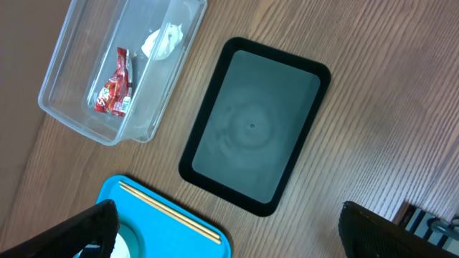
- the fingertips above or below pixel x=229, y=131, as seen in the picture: below
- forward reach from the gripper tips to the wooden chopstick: 274 mm
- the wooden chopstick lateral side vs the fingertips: left
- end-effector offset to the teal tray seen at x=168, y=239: 122 mm left, 331 mm down, 261 mm forward
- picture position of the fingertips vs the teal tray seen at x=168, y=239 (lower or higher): higher
